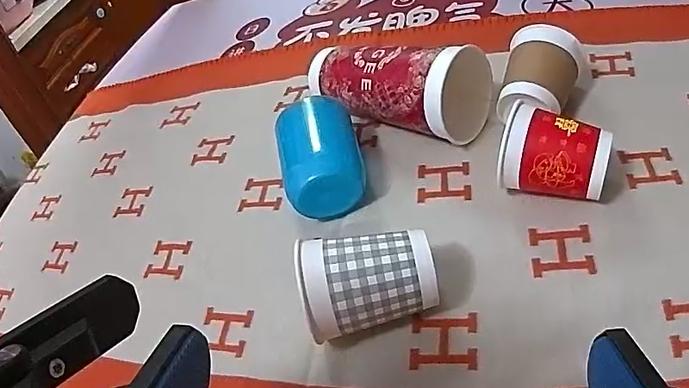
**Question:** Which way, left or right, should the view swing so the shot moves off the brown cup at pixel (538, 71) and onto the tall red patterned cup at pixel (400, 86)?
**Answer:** left

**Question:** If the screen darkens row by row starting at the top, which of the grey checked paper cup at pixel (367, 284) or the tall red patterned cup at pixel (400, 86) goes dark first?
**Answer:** the tall red patterned cup

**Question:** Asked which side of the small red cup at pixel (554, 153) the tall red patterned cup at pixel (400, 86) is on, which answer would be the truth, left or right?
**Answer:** left

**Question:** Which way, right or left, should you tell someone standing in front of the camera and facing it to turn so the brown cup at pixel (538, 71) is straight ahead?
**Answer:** left

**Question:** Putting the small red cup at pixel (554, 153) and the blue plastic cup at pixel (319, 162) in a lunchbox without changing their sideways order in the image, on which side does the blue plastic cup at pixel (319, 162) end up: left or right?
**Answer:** left

